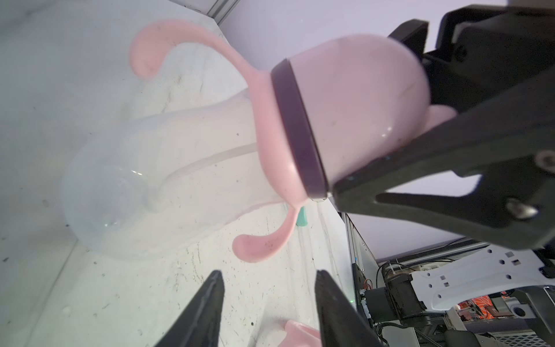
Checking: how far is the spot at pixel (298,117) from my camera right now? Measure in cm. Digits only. 7.2
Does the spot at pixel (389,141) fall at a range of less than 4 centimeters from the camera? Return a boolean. false
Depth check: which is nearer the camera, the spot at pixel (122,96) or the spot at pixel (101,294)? spot at pixel (101,294)
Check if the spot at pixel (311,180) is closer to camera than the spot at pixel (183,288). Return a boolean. true
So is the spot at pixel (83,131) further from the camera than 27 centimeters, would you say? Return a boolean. false
